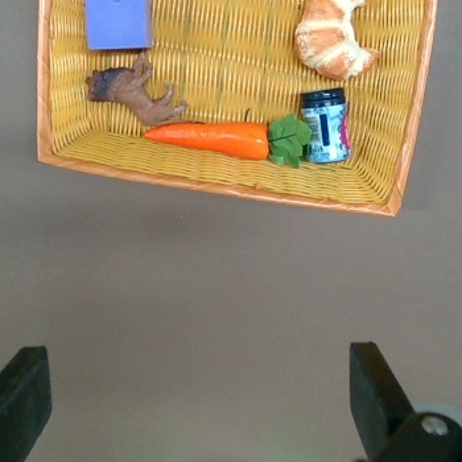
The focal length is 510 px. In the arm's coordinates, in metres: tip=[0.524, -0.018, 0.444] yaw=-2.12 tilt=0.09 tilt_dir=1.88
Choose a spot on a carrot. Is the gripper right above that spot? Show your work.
Carrot: pixel (242, 140)
Spot straight below the gripper: (243, 152)
Offset right in the image ≈ -0.002 m
Offset up in the image ≈ 0.014 m
Image right, in the arm's axes = (cos(yaw), sin(yaw)) = (cos(-2.12), sin(-2.12)) = (-0.522, -0.853)
Image up, in the arm's axes = (-sin(yaw), cos(yaw)) = (0.853, -0.522)
Move = offset right * image right + offset up * image up = -0.002 * (-0.522, -0.853) + 0.014 * (0.853, -0.522) = (0.013, -0.006) m
Target = tip + move = (0.524, -0.018) + (0.013, -0.006) = (0.537, -0.024) m
Distance to move = sqrt(0.013^2 + (-0.006)^2) = 0.014 m
Lined up (within 0.02 m)? 0.014 < 0.02, so yes
